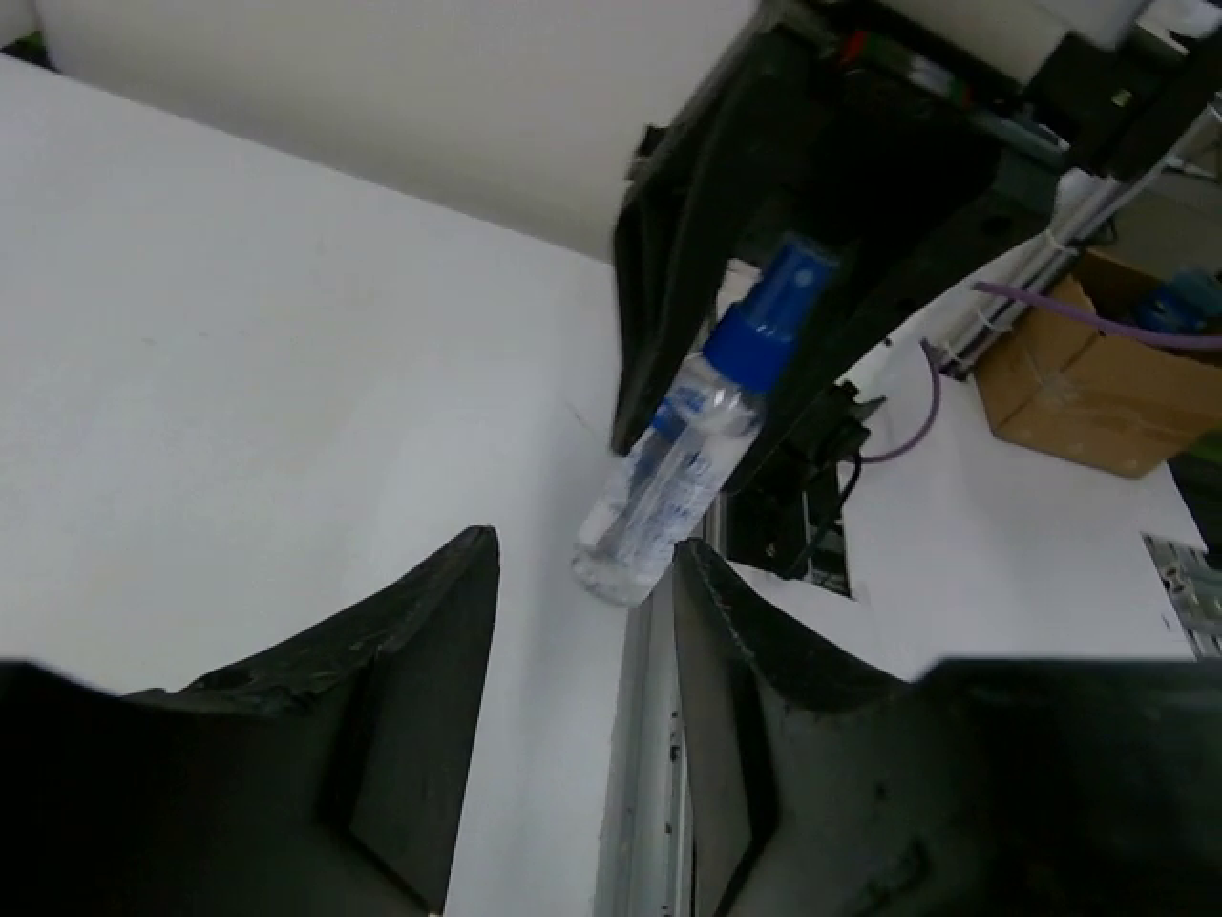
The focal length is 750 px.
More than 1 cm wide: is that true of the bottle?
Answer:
Yes
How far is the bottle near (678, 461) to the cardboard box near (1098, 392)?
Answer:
73.7 cm
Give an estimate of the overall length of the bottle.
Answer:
12.8 cm
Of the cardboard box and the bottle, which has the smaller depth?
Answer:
The bottle
